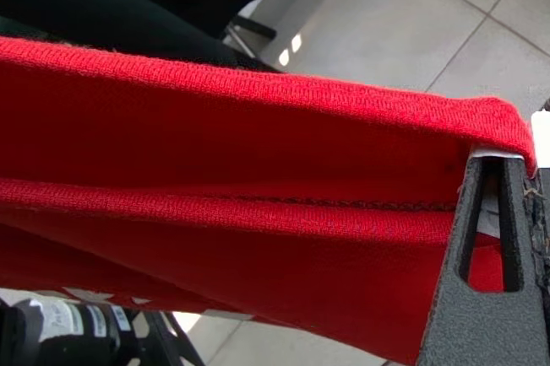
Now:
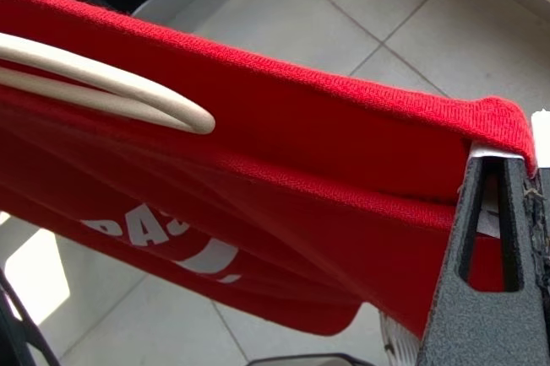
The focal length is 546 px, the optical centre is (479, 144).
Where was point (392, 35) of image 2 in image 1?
[497, 5]
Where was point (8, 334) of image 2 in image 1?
[166, 351]
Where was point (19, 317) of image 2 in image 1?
[173, 332]
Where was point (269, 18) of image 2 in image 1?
[372, 2]
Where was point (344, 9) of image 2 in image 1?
out of view
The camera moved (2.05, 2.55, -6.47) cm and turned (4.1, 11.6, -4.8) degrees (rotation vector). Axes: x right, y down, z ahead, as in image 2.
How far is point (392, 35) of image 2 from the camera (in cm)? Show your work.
Same point in image 1: (497, 5)
Lens distortion: small
Without the rotation = (497, 5) rotated by (-4.1, -11.6, 4.8) degrees = (396, 42)
Parallax in y = 42 - 35 = 7 px, too small to triangulate
Depth by eye ≈ 121.5 cm
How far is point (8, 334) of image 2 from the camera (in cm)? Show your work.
Same point in image 1: (166, 351)
Lens distortion: too large to triangulate
Depth by eye ≈ 49.0 cm
